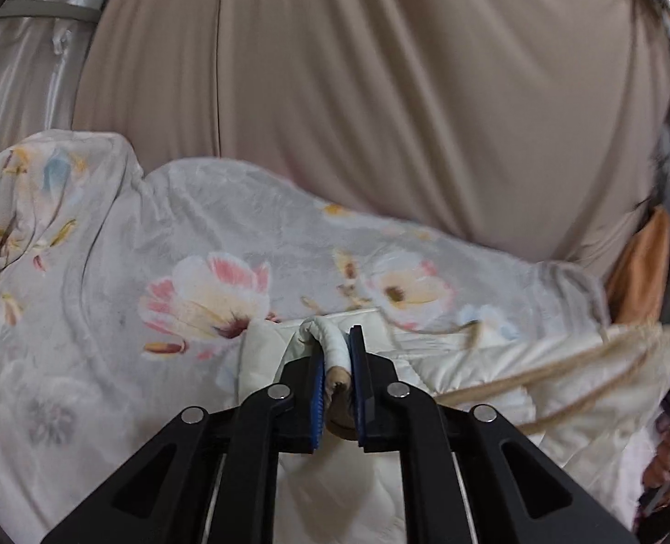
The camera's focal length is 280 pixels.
Tell me if the grey floral blanket at (200, 249) is farther away than the spot at (378, 465).
Options: No | Yes
Yes
How far into the scene is the spot at (444, 137), counting from the camera?
Options: 19 in | 28 in
19 in
So how far away from us is the spot at (544, 289) in this picture?
Options: 23 in | 17 in
23 in
